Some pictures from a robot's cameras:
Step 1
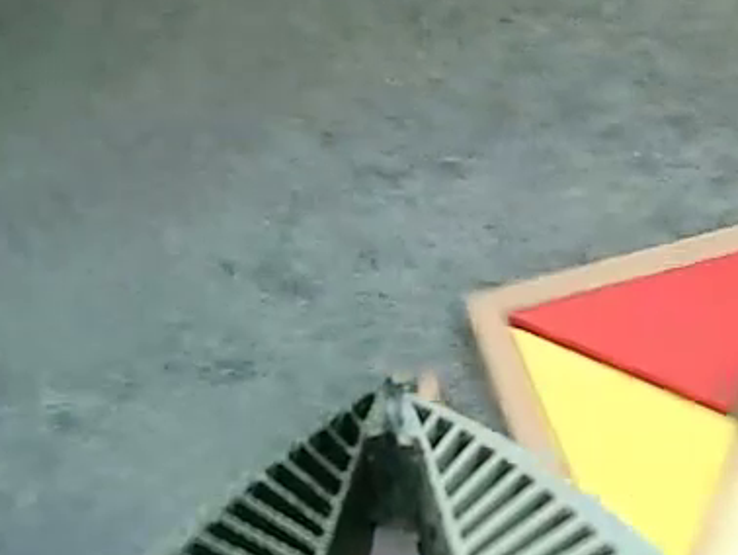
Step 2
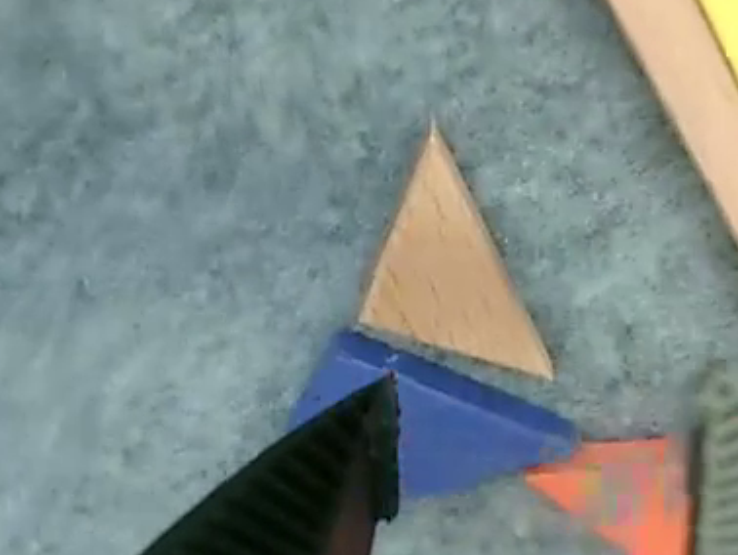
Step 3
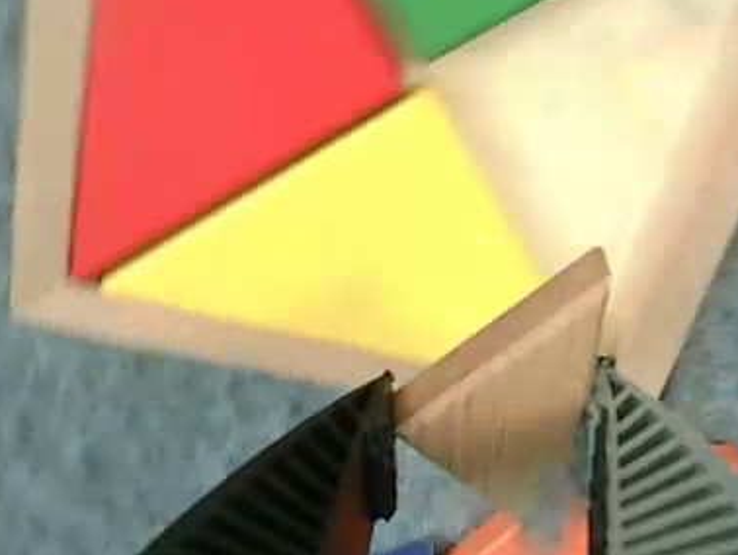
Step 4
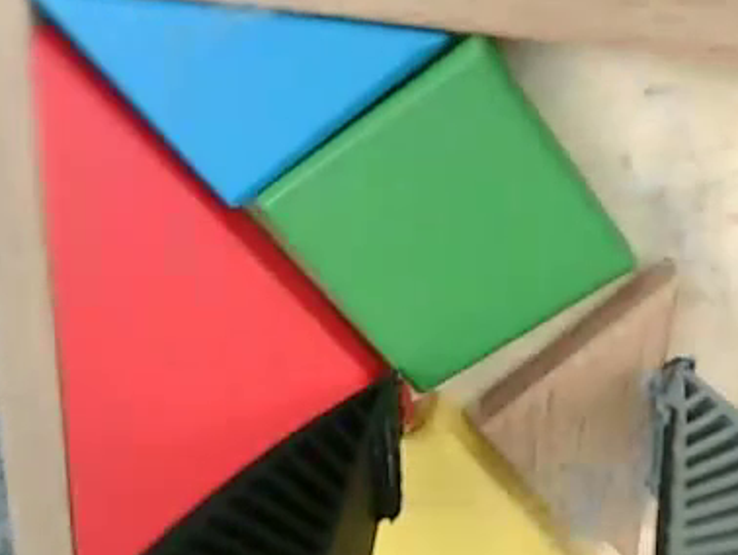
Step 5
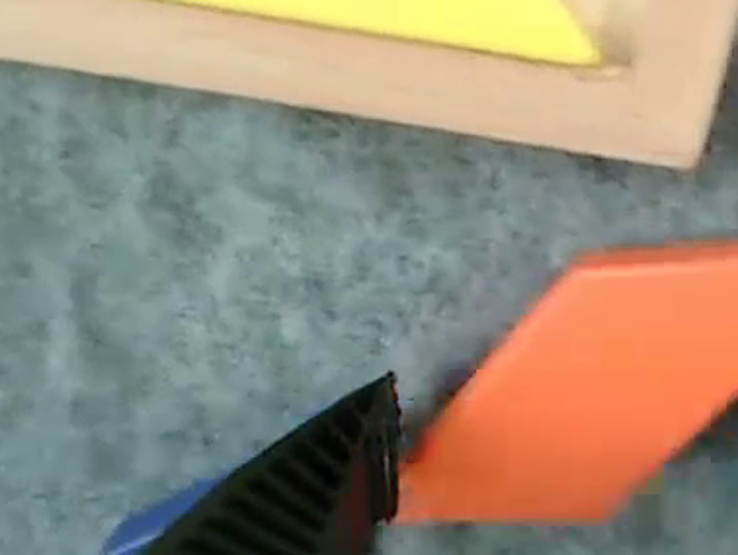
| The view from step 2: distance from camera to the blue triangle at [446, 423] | 15.0 cm |
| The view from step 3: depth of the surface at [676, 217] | 15.0 cm |
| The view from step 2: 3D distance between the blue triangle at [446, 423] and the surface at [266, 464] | 5.0 cm |
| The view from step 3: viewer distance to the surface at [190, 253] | 15.8 cm |
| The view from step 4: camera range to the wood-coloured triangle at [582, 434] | 12.4 cm |
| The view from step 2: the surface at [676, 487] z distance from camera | 15.5 cm |
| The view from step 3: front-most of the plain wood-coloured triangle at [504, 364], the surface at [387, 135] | the plain wood-coloured triangle at [504, 364] |
